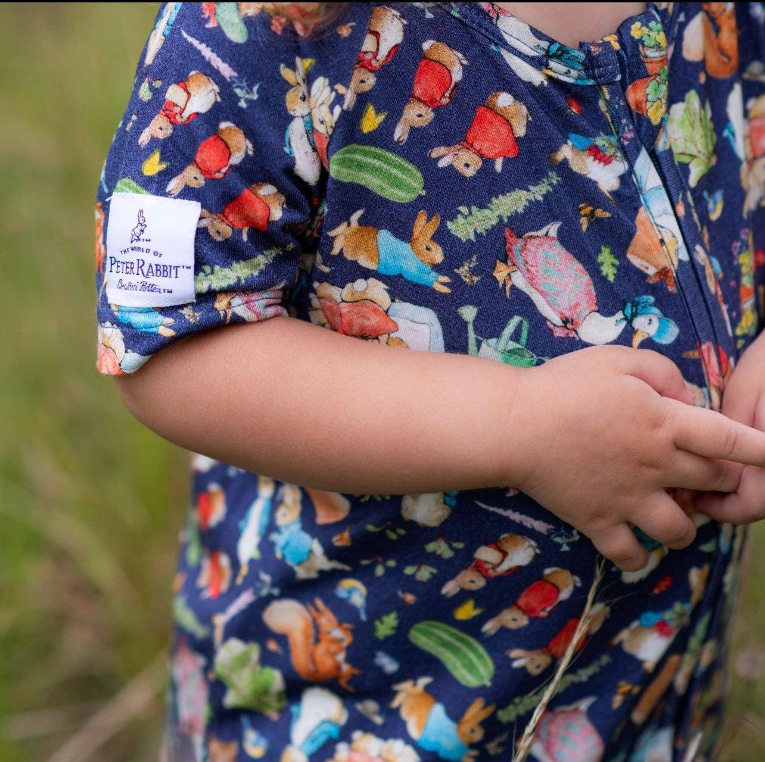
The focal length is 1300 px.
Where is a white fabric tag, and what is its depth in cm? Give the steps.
Location: (151, 250)
Edge pixels: (147, 306), (154, 196)
Apparent span = sqrt((154 - 147)^2 + (306 - 196)^2) = 110 px
Actual span ≈ 3.4 cm
Depth = focal length * actual span / apparent span = 1300 * 3.4 / 110 = 40.2 cm
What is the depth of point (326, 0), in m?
0.401
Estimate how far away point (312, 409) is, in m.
0.415
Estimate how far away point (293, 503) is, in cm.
48.7
